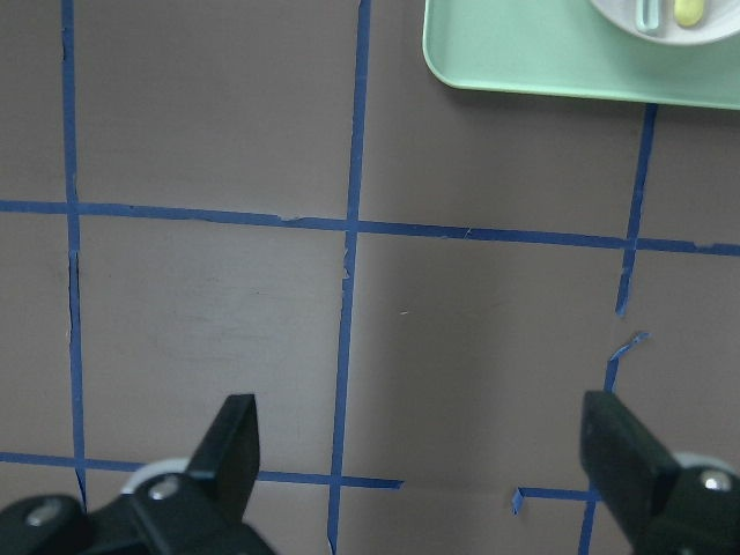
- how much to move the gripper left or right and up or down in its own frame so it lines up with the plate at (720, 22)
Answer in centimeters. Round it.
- Right by 25 cm, up by 18 cm
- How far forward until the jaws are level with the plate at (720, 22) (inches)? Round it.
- 12 in
